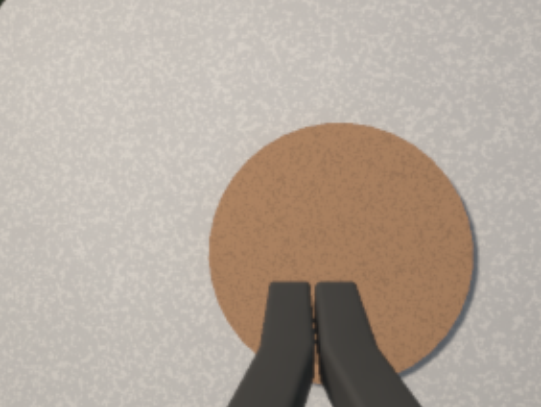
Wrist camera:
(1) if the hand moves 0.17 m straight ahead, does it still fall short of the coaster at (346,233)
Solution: no
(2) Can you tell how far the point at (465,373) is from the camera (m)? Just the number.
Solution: 0.225
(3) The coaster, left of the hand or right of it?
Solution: right
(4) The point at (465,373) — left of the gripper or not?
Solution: no
